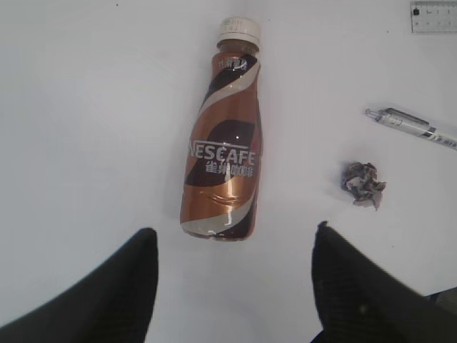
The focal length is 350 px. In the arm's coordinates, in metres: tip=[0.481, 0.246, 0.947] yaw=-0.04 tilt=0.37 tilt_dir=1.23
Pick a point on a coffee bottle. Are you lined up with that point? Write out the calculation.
Coffee bottle: pixel (223, 169)
Going straight down, the gripper lands at: (212, 202)
Gap right in the picture ≈ 0.007 m
Gap up in the picture ≈ 0.022 m
Picture right, in the arm's axes = (cos(yaw), sin(yaw)) = (cos(-0.04), sin(-0.04)) = (0.999, -0.040)
Picture up, in the arm's axes = (-sin(yaw), cos(yaw)) = (0.040, 0.999)
Move = gap right × picture right + gap up × picture up = 0.007 × (0.999, -0.040) + 0.022 × (0.040, 0.999) = (0.008, 0.022) m
Target = tip + move = (0.481, 0.246) + (0.008, 0.022) = (0.489, 0.268) m
Distance to move = √(0.008² + 0.022²) = 0.023 m
Lined up (within 0.02 m)? 0.023 ≥ 0.02, so no
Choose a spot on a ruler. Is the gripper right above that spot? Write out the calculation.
Ruler: pixel (432, 17)
Going straight down, the gripper lands at: (212, 202)
Gap right in the picture ≈ 0.201 m
Gap up in the picture ≈ 0.158 m
Picture right, in the arm's axes = (cos(yaw), sin(yaw)) = (cos(-0.04), sin(-0.04)) = (0.999, -0.040)
Picture up, in the arm's axes = (-sin(yaw), cos(yaw)) = (0.040, 0.999)
Move = gap right × picture right + gap up × picture up = 0.201 × (0.999, -0.040) + 0.158 × (0.040, 0.999) = (0.207, 0.150) m
Target = tip + move = (0.481, 0.246) + (0.207, 0.150) = (0.688, 0.396) m
Distance to move = √(0.207² + 0.150²) = 0.256 m
Lined up (within 0.02 m)? 0.256 ≥ 0.02, so no
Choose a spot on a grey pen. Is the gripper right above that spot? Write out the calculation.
Grey pen: pixel (393, 118)
Going straight down, the gripper lands at: (212, 202)
Gap right in the picture ≈ 0.161 m
Gap up in the picture ≈ 0.065 m
Picture right, in the arm's axes = (cos(yaw), sin(yaw)) = (cos(-0.04), sin(-0.04)) = (0.999, -0.040)
Picture up, in the arm's axes = (-sin(yaw), cos(yaw)) = (0.040, 0.999)
Move = gap right × picture right + gap up × picture up = 0.161 × (0.999, -0.040) + 0.065 × (0.040, 0.999) = (0.163, 0.058) m
Target = tip + move = (0.481, 0.246) + (0.163, 0.058) = (0.644, 0.304) m
Distance to move = √(0.163² + 0.058²) = 0.173 m
Lined up (within 0.02 m)? 0.173 ≥ 0.02, so no
